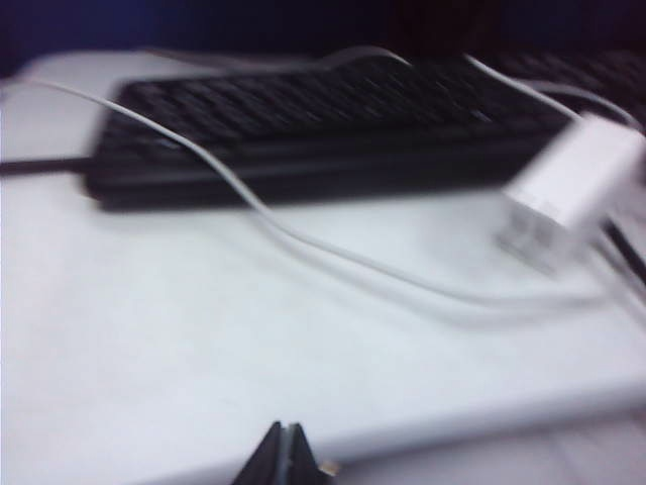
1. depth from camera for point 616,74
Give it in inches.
The depth is 13.3 inches.
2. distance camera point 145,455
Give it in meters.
0.150 meters or so.
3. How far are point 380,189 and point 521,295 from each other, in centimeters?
roughly 10.2 centimeters
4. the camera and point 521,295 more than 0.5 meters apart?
no
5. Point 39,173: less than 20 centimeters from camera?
no
